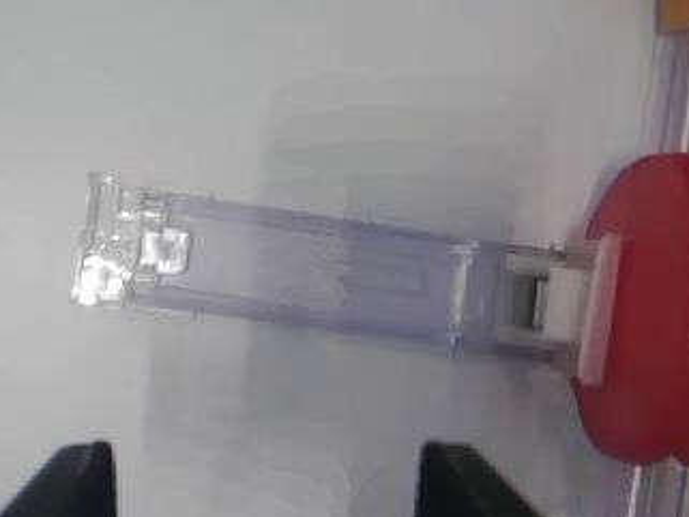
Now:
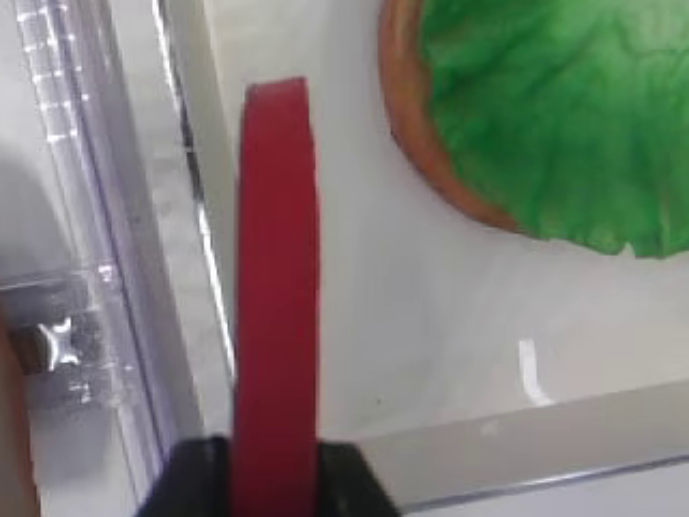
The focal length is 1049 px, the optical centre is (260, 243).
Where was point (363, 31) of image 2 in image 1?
out of view
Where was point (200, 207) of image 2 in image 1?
out of view
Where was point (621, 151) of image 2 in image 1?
out of view
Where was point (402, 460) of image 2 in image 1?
out of view
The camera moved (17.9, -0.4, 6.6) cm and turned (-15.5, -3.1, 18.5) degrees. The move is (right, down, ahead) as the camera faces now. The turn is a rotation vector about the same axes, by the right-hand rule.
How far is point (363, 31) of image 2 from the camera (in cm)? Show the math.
Match in image 1: out of view, so can't triangulate
Depth ≈ 25.6 cm
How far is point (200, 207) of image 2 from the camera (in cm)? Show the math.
Match in image 1: out of view, so can't triangulate
Depth ≈ 26.5 cm
